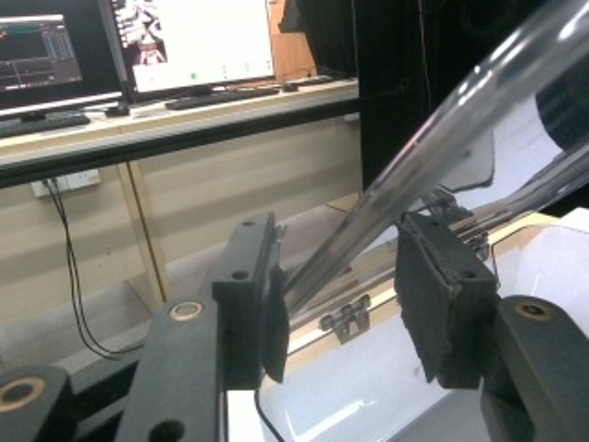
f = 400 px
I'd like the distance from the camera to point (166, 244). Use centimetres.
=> about 140.4 cm
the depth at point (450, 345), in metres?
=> about 0.076 m
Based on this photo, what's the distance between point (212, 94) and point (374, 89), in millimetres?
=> about 677 mm
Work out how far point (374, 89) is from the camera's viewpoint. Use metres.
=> about 1.254 m
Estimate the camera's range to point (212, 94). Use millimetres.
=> about 1594 mm
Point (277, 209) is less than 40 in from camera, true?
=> no
